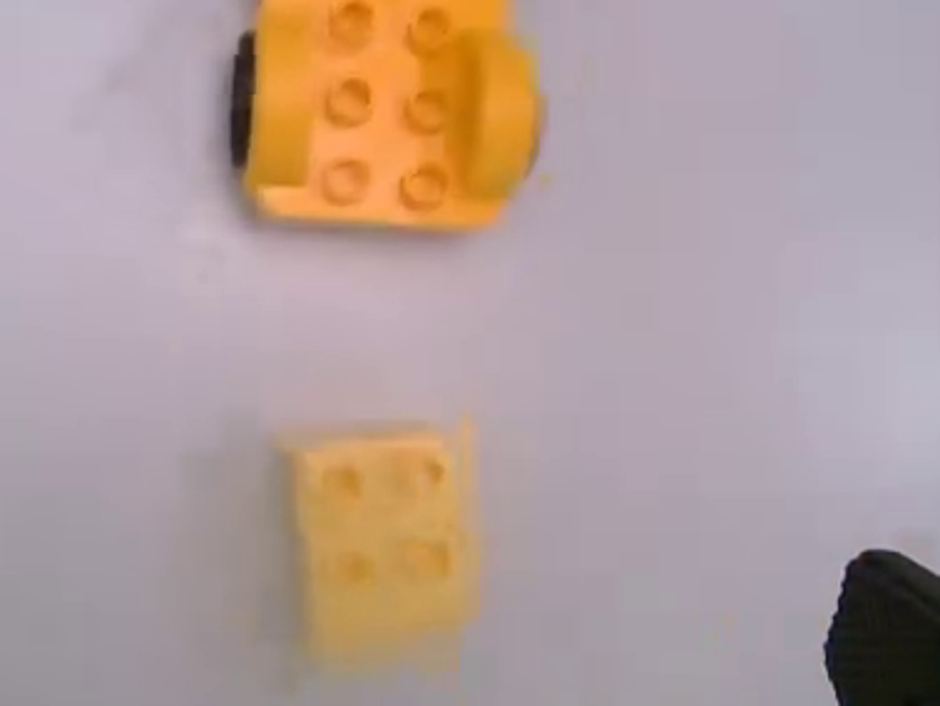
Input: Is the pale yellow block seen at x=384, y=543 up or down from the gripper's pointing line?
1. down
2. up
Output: 1
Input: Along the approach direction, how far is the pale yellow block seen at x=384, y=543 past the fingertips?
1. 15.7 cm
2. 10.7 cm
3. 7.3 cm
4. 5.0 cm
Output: 3
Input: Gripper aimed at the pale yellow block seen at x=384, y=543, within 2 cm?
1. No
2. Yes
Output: 1
